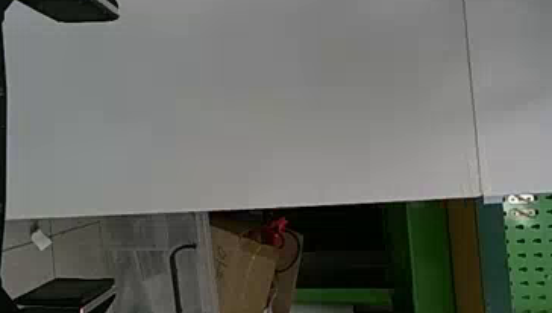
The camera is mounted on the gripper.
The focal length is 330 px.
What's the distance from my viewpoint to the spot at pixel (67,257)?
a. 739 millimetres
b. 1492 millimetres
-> a
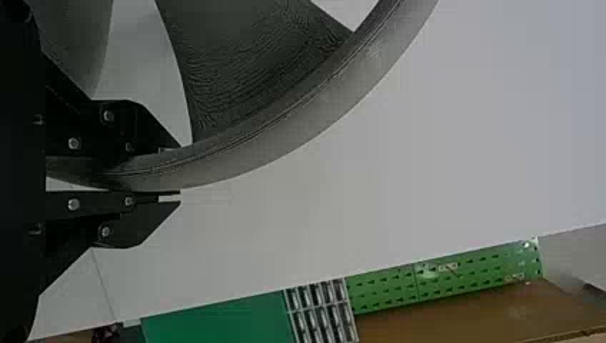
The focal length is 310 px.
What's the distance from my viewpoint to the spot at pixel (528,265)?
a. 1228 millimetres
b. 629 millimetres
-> a
